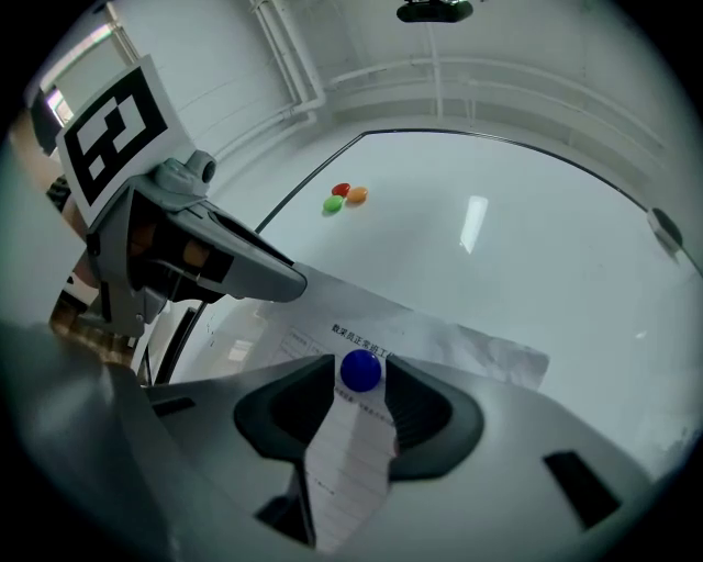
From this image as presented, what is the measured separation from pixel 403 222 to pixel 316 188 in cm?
18.1

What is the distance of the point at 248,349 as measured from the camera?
0.496 feet

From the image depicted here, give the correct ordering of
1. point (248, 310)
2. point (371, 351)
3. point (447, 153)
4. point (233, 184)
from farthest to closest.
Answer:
point (233, 184), point (447, 153), point (248, 310), point (371, 351)

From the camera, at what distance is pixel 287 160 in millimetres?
1367

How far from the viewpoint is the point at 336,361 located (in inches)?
4.74

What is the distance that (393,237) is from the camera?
0.163 metres

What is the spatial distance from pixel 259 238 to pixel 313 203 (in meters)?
0.129

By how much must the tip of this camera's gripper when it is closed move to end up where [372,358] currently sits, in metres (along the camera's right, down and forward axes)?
(0.020, 0.004, 0.003)

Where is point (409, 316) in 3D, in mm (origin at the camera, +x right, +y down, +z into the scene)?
(42, 29, 121)

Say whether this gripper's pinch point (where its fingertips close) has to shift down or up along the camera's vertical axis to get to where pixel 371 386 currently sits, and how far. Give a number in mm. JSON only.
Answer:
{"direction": "down", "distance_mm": 21}

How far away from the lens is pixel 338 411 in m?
0.101

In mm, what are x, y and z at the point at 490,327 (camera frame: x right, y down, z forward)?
(98, 36, 97)

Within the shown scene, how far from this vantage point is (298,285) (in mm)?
136

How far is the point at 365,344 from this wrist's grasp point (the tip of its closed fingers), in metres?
0.021

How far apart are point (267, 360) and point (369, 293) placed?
0.117 m

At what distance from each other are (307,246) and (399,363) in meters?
0.163

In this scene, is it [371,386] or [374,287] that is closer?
[371,386]

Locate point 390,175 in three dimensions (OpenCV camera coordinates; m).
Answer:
(0.054, -0.154, 0.221)

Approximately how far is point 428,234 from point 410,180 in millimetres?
104

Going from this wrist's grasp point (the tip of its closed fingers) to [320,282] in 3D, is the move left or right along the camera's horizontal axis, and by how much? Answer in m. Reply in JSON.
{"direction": "left", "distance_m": 0.027}

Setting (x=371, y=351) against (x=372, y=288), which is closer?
(x=371, y=351)

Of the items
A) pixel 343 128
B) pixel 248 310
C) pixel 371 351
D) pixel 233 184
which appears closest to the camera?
pixel 371 351

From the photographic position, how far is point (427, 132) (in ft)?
0.903

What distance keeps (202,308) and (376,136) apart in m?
0.504

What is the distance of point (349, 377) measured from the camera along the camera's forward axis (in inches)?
4.16

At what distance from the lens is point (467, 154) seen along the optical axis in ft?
0.657
